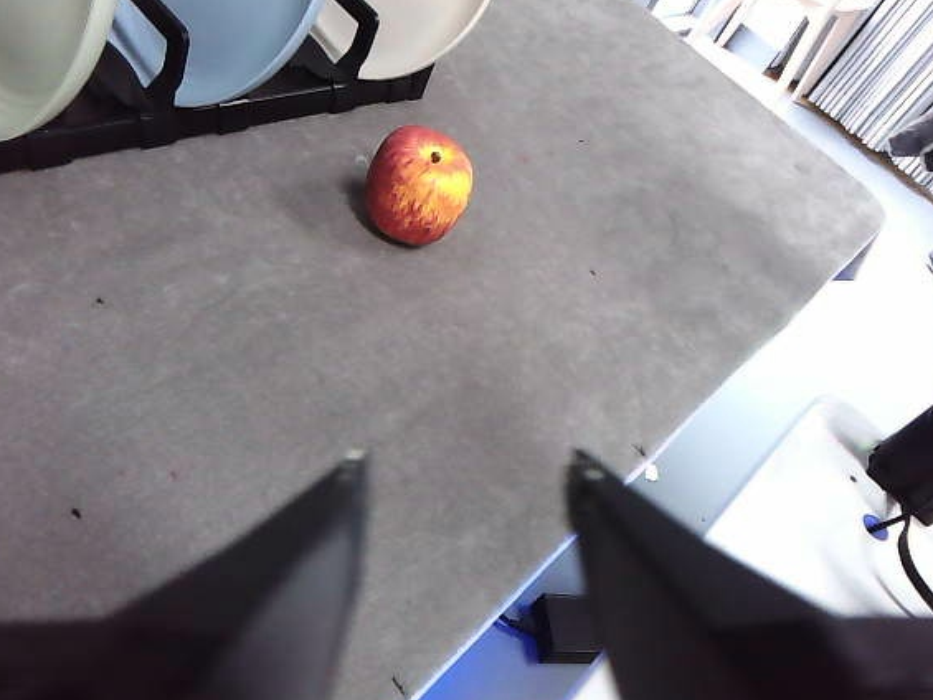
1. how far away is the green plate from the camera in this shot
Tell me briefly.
It's roughly 16.4 inches from the lens.
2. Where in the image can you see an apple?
(416, 182)
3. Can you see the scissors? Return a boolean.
False
